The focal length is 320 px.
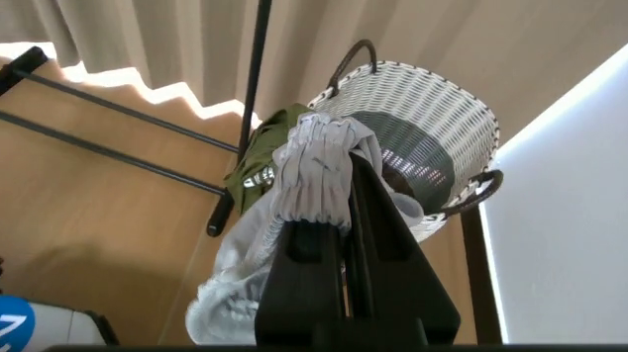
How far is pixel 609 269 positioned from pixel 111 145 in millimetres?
1217

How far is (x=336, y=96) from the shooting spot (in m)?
0.631

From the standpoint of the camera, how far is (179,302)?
2.397 ft

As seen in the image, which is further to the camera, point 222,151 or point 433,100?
point 222,151

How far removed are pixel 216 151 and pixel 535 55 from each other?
34.92 inches

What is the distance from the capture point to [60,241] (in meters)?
0.740

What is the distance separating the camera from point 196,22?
804 millimetres

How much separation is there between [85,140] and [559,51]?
125.1 centimetres

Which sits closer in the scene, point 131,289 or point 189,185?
point 131,289

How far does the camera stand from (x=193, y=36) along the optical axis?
83.9 centimetres

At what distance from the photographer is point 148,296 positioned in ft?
2.366

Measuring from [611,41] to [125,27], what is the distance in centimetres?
118.3

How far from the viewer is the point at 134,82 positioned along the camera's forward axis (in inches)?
39.30

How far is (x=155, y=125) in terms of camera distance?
965 millimetres

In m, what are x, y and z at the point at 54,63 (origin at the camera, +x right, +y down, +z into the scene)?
(-0.799, -0.347, 0.983)

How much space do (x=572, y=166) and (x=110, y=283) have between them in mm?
1108

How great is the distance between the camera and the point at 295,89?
0.952 meters

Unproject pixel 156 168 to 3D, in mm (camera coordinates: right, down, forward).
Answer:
(-435, -20, 888)

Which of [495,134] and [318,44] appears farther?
[318,44]

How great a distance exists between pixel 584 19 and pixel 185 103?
1063mm

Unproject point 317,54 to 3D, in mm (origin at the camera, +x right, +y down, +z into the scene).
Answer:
(10, -318, 845)
